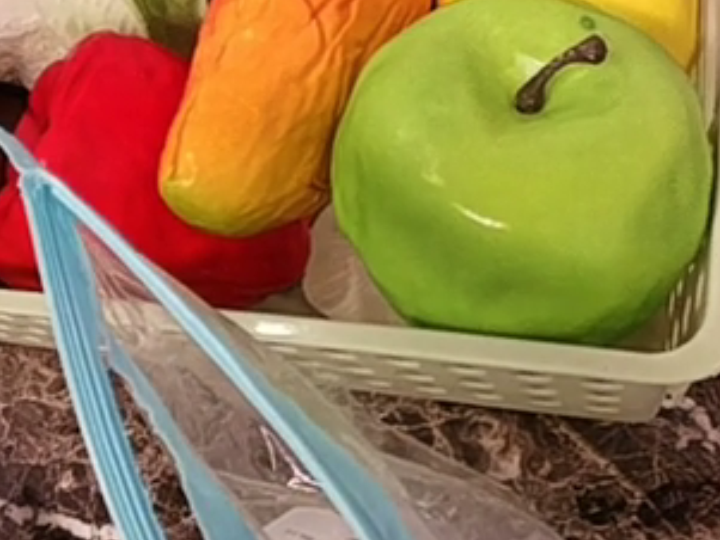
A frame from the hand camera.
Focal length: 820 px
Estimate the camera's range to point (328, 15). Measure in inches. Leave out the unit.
7.2
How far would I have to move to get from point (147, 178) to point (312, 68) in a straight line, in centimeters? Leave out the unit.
5.1
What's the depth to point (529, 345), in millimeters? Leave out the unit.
156
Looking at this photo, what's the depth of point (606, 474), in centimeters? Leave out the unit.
20.9
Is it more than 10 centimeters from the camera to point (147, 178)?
yes
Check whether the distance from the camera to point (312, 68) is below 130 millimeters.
no
